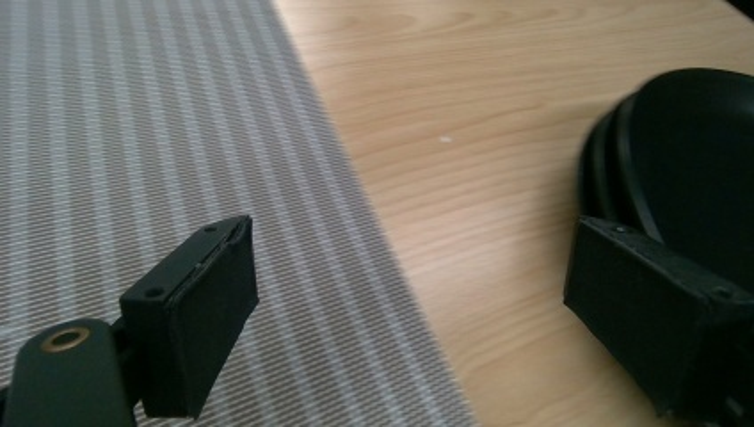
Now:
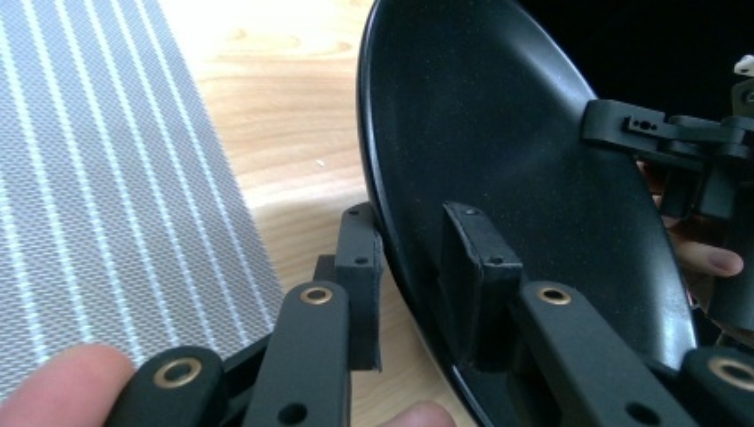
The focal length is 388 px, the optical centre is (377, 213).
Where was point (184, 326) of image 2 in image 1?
[299, 321]
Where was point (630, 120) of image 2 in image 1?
moved
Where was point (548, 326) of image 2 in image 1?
on the gripper
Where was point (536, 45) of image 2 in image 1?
out of view
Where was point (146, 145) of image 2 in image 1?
[262, 136]
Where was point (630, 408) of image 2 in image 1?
on the gripper
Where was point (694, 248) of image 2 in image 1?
out of view
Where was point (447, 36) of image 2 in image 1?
out of view
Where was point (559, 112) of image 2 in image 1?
out of view
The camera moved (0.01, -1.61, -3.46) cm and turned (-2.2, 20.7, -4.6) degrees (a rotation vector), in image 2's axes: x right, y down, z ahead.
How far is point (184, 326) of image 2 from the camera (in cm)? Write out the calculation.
Same point in image 1: (299, 321)
Lens distortion: small
With the camera's turn undone = (299, 321) rotated by (2.2, -20.7, 4.6) degrees = (126, 307)
Parallax in x = 126 - 184 = -58 px
Pixels from centre = 126 - 377 = -251 px
Depth = (focal length * move right - pixels from centre * move ahead) / parallax = (388 * 0.01 - (-251) * (-3.46)) / (-58) = (3.88 - 868.46) / (-58) = -864.58 / (-58) = 14.9 cm
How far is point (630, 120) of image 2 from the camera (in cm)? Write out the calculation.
Same point in image 1: it moved, so can't triangulate
Depth by eye: about 21.0 cm
